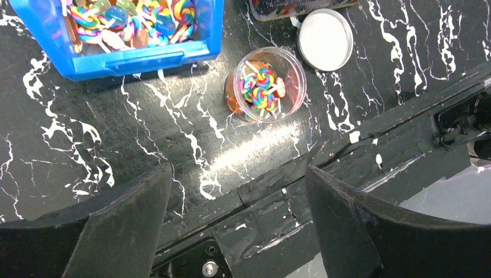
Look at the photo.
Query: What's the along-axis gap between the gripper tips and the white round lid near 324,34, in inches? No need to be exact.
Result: 10 inches
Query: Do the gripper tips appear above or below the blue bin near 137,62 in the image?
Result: Below
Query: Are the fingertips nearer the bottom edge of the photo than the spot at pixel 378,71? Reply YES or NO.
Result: YES
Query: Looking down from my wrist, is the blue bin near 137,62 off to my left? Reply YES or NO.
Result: YES
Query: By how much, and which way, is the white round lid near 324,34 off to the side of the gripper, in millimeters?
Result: Right: 121 millimeters
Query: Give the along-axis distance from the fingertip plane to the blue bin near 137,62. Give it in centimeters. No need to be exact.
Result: 13 centimeters
